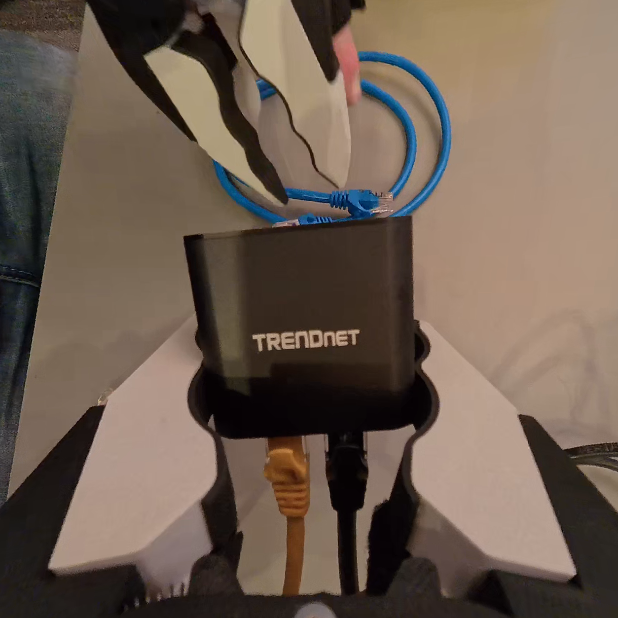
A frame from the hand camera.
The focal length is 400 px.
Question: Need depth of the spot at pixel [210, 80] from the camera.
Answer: 19.2 centimeters.

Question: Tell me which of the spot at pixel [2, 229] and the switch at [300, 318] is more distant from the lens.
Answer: The spot at pixel [2, 229].

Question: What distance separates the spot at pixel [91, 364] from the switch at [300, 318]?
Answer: 20.3 centimeters.

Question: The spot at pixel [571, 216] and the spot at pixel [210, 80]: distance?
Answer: 23.8 centimeters.

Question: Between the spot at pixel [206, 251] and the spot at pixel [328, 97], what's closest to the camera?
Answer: The spot at pixel [206, 251].

